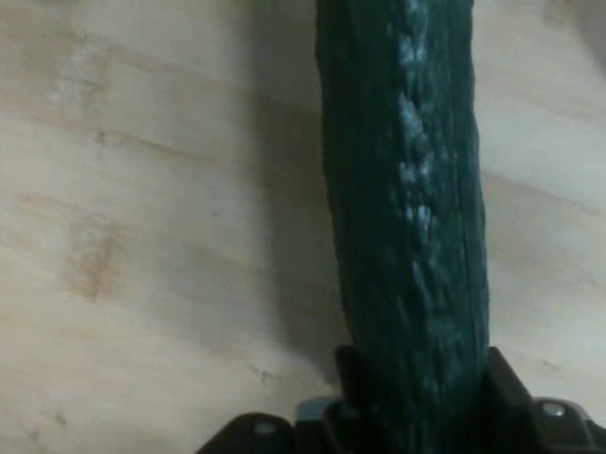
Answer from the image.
point-to-point distance point (399, 371)–point (276, 20) (metres):
0.12
point-to-point distance point (118, 444)–point (582, 278) (metres):
0.15
point-to-point distance point (148, 227)–point (75, 10) (metres):
0.07
camera-to-point (582, 278) distance (metres):
0.23
measured depth of point (118, 444) (metres):
0.22
camera range to point (276, 20) (metres):
0.22
camera range gap point (75, 10) over point (399, 371) (metres):
0.07
